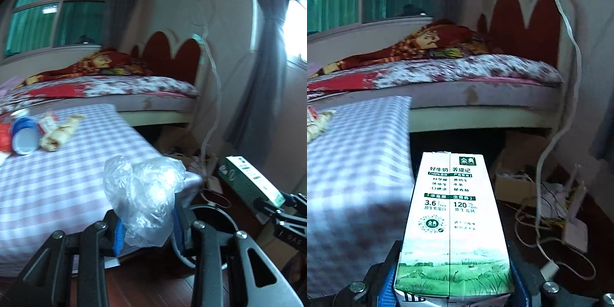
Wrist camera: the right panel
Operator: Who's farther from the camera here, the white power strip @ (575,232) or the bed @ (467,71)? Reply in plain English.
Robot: The bed is further.
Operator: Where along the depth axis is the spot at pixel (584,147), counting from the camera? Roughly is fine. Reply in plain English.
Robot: About 0.84 meters from the camera.
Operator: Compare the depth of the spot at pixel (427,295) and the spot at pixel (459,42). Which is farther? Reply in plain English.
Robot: It would be the spot at pixel (459,42).
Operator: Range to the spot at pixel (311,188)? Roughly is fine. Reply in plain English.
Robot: Maybe 0.23 meters.
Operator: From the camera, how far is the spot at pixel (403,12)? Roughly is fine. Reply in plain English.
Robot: 1.89 meters from the camera.
